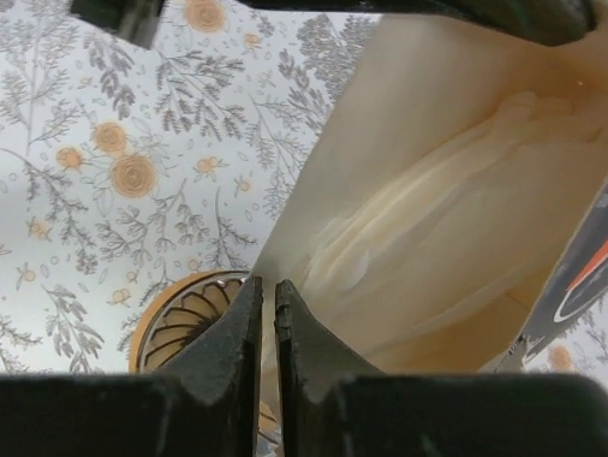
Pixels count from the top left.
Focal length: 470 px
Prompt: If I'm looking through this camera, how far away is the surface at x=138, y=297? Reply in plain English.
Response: Depth: 0.401m.

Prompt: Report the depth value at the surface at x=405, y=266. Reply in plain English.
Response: 0.181m, roughly.

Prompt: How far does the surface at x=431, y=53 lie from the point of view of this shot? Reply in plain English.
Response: Depth: 0.151m.

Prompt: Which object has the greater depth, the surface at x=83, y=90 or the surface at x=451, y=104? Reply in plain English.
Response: Looks like the surface at x=83, y=90.

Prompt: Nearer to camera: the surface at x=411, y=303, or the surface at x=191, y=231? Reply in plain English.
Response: That's the surface at x=411, y=303.

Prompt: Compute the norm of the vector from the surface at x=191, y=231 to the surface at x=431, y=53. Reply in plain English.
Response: Approximately 0.315m.

